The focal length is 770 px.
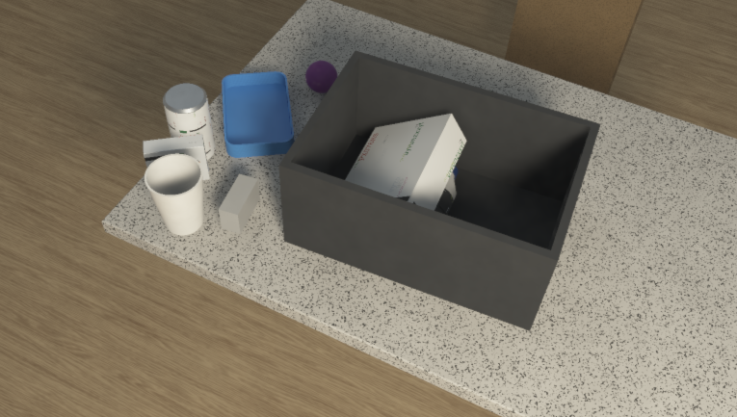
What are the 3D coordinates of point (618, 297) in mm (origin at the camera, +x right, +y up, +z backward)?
(361, -128, -1116)

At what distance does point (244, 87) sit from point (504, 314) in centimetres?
61.7

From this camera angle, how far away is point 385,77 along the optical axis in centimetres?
117.6

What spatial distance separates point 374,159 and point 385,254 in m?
0.170

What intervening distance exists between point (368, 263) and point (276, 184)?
0.220 metres

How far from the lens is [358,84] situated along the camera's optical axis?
3.965ft

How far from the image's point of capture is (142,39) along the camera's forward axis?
2.741 meters

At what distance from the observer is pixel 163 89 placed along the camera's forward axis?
2583mm

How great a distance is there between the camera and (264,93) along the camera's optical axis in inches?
53.12

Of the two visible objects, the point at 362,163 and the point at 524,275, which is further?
the point at 362,163

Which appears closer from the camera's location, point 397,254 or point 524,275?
point 524,275

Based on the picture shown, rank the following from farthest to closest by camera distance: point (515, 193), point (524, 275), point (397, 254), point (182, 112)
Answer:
point (515, 193)
point (182, 112)
point (397, 254)
point (524, 275)

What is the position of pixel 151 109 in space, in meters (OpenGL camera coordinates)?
(-0.710, 0.325, -2.520)

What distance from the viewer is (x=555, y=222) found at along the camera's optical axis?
1.194 m

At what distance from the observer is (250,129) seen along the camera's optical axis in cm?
129.3

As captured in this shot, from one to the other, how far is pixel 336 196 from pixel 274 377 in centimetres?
103.6

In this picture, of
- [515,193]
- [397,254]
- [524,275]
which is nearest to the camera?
[524,275]

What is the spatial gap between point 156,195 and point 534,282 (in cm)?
52.6

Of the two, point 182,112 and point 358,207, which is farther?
point 182,112

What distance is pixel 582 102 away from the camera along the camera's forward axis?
54.07 inches

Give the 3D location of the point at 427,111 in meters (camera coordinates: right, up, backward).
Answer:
(0.091, 0.151, -1.193)

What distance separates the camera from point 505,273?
1.002 metres

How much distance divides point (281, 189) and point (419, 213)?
0.203 metres
